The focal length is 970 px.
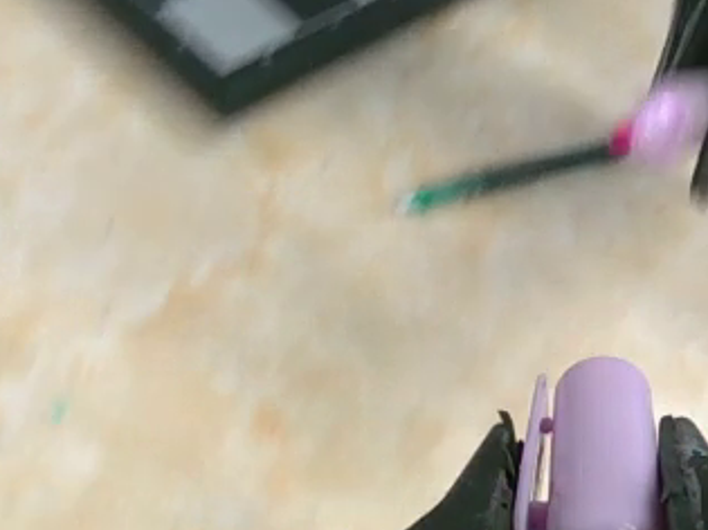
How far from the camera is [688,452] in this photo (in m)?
0.118

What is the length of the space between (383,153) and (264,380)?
0.110m

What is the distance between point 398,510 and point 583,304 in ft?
0.369

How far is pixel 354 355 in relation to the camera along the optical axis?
0.339 m

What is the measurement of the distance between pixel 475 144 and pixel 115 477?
19.0cm

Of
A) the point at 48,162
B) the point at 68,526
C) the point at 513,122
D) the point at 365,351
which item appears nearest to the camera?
the point at 68,526

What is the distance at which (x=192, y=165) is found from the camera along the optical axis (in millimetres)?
373

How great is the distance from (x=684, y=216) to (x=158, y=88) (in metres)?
0.215

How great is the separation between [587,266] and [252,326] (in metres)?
0.132

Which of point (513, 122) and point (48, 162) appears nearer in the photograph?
point (48, 162)

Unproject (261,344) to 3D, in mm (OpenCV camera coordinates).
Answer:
(-28, 27, 336)

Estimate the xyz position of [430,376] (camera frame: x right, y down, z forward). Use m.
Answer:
(0.027, 0.039, 0.340)

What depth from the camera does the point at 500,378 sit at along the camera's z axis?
34.3 centimetres

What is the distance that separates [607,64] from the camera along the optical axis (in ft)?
1.473

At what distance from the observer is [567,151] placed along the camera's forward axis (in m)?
0.406

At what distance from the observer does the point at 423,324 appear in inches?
13.80

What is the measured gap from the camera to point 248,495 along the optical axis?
306 mm

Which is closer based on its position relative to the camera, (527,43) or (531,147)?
(531,147)

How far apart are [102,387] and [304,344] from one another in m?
0.062

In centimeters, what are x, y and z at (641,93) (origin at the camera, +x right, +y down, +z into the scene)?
(13.4, -8.1, 44.3)

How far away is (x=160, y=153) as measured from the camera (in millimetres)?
373

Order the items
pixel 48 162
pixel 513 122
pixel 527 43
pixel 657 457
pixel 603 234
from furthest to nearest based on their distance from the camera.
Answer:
pixel 527 43
pixel 513 122
pixel 603 234
pixel 48 162
pixel 657 457

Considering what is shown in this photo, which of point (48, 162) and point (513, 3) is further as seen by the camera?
point (513, 3)
